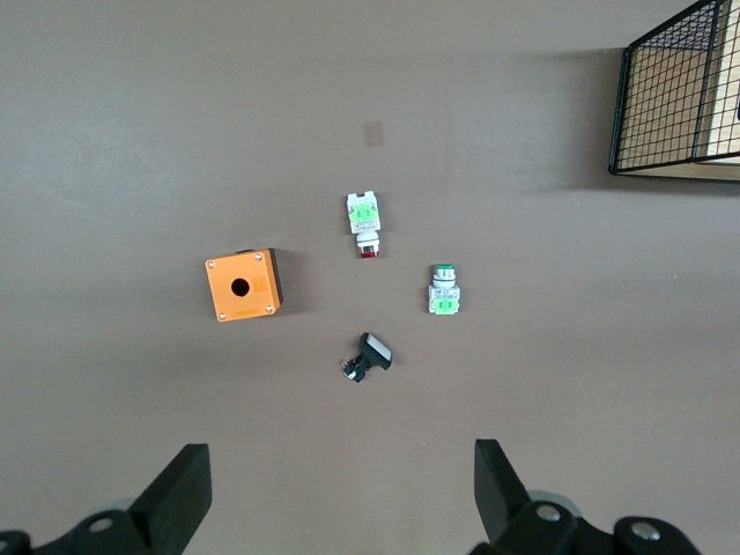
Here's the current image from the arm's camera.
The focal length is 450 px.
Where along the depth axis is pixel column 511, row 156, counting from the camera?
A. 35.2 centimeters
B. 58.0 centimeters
B
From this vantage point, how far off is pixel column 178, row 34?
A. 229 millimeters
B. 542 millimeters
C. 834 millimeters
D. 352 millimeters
B
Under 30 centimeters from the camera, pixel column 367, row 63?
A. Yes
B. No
B
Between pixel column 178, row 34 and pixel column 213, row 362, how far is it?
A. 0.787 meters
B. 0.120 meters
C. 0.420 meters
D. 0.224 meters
C
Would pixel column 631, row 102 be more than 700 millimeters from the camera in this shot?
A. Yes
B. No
B
